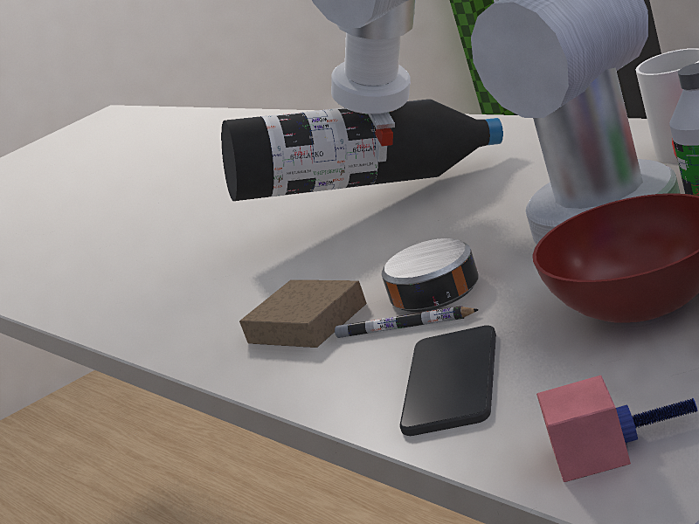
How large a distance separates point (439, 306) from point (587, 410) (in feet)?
1.067

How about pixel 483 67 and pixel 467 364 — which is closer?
pixel 467 364

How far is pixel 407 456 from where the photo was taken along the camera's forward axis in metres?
0.901

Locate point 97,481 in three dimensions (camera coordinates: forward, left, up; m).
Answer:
(2.903, 0.589, -0.514)

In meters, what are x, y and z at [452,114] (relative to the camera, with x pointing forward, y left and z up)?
(1.372, -0.113, 0.163)

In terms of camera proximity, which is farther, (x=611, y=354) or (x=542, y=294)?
(x=542, y=294)

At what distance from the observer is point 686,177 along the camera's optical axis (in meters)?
1.069

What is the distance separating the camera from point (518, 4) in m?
1.038

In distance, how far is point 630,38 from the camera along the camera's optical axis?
42.70 inches

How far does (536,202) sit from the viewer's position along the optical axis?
1.173 metres

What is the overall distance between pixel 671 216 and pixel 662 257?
0.035m

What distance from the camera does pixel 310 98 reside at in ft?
12.204

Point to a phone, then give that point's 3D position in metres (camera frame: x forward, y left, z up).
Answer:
(450,381), at (0.965, -0.078, -0.093)

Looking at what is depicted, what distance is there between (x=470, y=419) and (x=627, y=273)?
0.221 meters

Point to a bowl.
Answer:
(625, 252)

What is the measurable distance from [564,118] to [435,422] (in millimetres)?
325

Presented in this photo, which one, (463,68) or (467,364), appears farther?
(463,68)

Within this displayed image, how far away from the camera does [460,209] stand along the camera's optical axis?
131.8 cm

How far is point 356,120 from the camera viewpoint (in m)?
1.339
